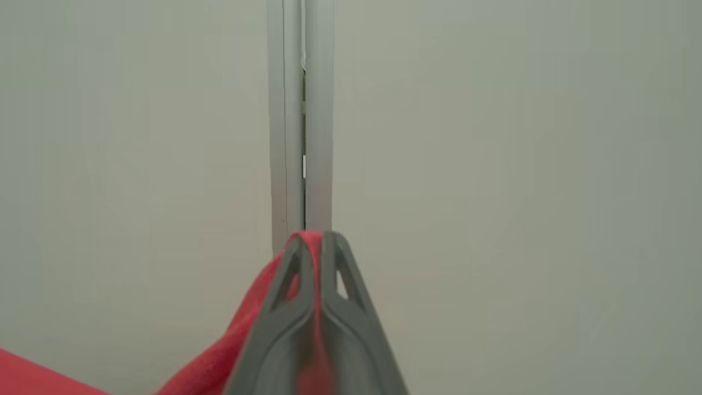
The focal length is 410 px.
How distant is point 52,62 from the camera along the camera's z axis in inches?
20.88

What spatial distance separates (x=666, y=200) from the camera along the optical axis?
1.420 ft

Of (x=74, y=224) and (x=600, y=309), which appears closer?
(x=600, y=309)

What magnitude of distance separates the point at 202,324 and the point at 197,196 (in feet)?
0.57

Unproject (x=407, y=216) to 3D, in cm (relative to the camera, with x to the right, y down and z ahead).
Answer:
(6.0, 2.2, 47.5)

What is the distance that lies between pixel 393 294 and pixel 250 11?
0.38 m

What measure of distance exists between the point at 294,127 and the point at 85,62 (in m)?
0.31

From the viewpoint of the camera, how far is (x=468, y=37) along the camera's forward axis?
0.45 m

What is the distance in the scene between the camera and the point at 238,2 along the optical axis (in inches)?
19.13

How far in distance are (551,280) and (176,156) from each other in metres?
0.46

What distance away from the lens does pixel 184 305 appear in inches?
20.98

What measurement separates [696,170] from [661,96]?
80mm

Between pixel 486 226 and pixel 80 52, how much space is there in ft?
1.84

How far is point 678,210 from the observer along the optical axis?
16.98 inches

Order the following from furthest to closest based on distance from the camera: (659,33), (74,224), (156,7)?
(74,224) > (156,7) > (659,33)

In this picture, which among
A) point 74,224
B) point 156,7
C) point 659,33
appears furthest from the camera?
point 74,224

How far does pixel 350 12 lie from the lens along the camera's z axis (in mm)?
466

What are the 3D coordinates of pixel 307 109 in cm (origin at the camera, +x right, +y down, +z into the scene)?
(-5.5, -10.4, 48.7)

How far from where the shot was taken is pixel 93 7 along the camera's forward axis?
0.51 meters

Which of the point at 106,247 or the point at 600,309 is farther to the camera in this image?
the point at 106,247

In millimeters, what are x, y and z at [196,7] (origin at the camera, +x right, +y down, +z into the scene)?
(-192, -234, 494)

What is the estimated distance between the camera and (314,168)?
494mm
